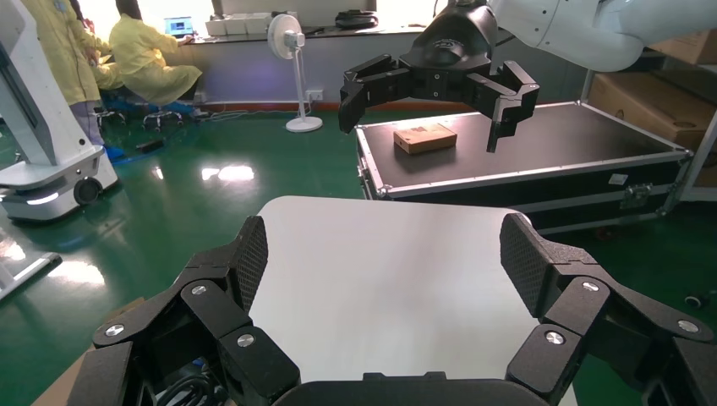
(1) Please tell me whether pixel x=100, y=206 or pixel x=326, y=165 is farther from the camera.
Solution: pixel x=326, y=165
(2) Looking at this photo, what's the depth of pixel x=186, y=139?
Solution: 3.18m
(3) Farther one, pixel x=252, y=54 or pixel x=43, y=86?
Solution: pixel x=252, y=54
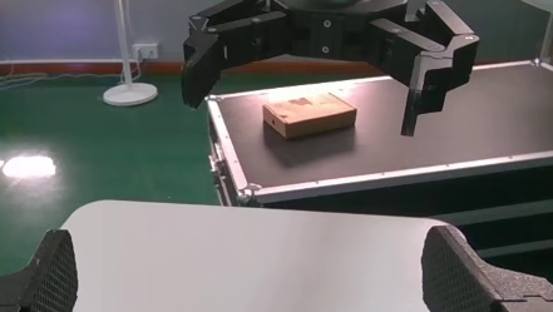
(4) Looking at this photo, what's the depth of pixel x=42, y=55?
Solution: 3.71m
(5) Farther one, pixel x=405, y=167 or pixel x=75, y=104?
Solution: pixel x=75, y=104
